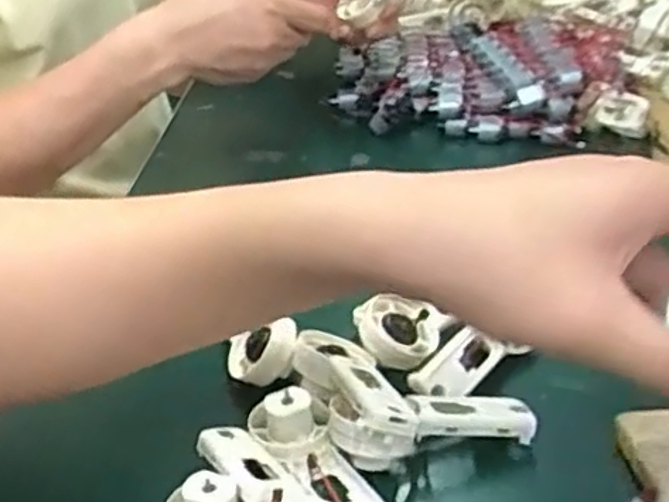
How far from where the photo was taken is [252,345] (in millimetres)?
437

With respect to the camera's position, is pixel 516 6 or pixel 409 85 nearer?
pixel 409 85

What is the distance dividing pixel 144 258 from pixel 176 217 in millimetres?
19

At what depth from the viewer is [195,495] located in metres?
0.345

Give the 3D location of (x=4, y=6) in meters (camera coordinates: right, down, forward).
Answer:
(-0.249, -0.185, 0.638)

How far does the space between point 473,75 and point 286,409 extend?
40.8 centimetres

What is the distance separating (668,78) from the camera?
698mm

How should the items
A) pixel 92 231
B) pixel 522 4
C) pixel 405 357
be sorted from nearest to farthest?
pixel 92 231, pixel 405 357, pixel 522 4

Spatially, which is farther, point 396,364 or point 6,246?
point 396,364

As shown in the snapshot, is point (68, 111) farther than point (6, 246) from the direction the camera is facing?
Yes

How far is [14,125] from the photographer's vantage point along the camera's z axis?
62.1cm

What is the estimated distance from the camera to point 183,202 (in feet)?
1.020

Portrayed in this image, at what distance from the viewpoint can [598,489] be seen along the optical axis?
392 millimetres

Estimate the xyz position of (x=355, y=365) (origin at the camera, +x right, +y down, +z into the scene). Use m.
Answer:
(0.010, 0.053, 0.401)

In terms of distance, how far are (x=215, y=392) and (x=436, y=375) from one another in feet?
0.366

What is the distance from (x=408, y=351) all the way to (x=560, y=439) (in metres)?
0.082

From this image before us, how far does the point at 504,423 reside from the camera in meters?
0.389

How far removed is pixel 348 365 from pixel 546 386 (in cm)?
10.5

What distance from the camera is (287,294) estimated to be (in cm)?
30.7

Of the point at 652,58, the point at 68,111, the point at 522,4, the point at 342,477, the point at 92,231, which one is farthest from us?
the point at 522,4

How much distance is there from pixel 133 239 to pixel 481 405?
0.181 m

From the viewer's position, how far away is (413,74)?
28.78 inches

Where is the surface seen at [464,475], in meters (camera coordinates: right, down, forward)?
(0.060, 0.104, 0.405)
